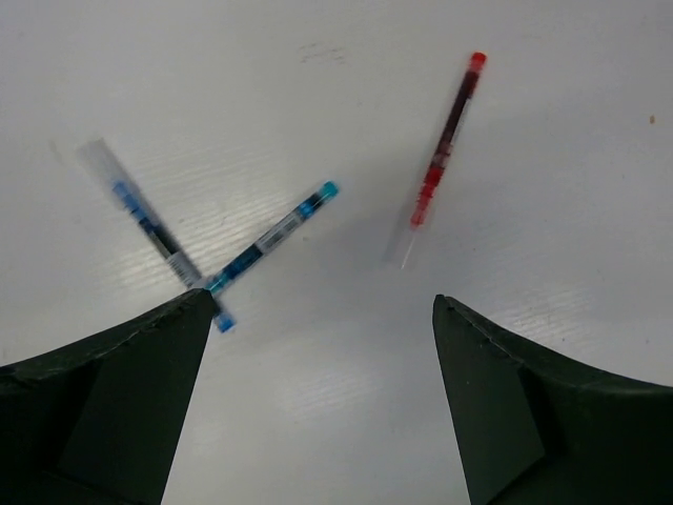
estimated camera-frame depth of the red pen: 10.0 in
